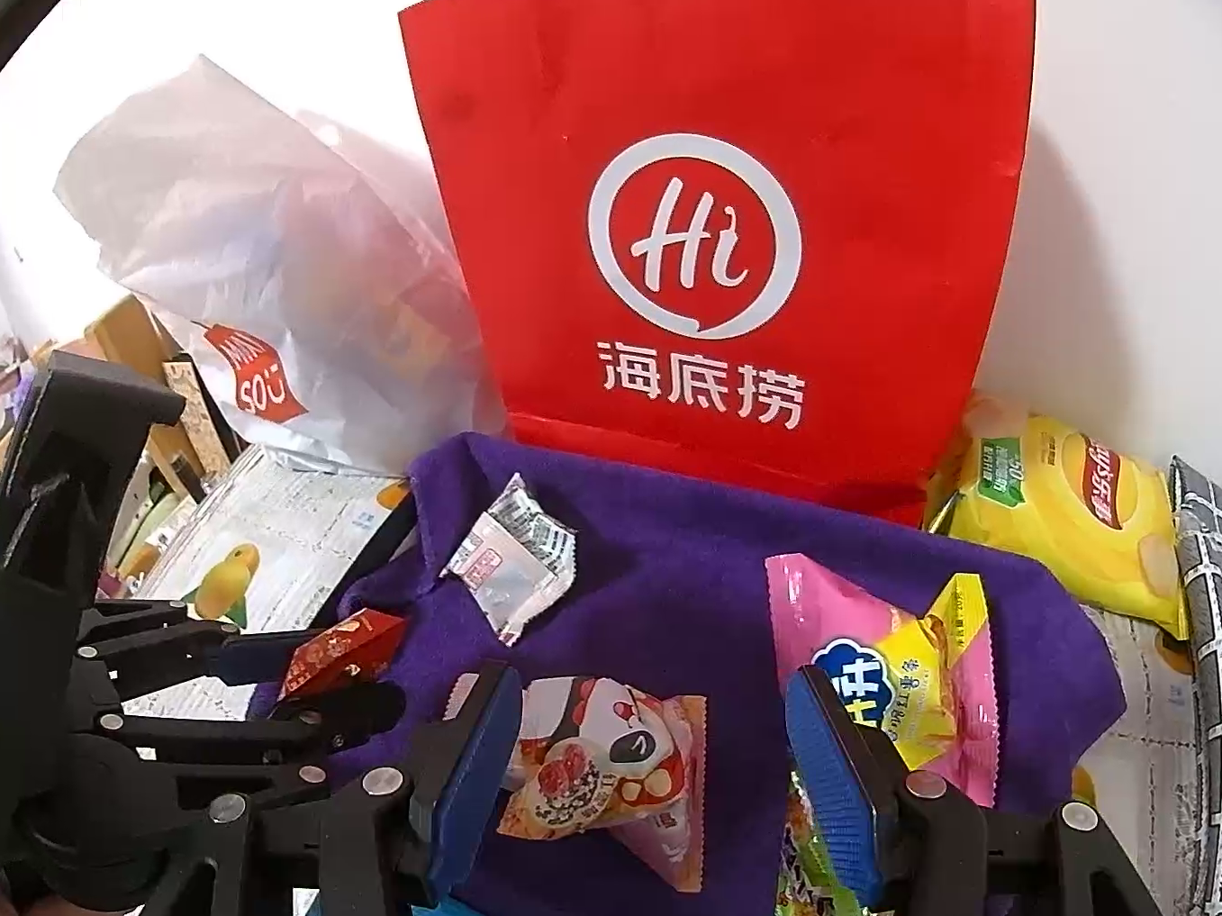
Prompt: If the camera were centred on the pink-and-white packet seen at 599,758 and should pan to centre the pink-and-yellow packet seen at 905,668, which pan direction would be an error, left or right?
Response: left

Prompt: If the aim is to nudge the pink-and-yellow packet seen at 905,668 so it ends up further from the silver-white packet seen at 513,556, should the gripper contact the pink-and-yellow packet seen at 905,668 on its left or right side from the camera's perspective?
Response: left

Prompt: Going by the picture, should the white plastic bag seen at 266,236 be shifted right or left to make it more off-centre?
Response: left

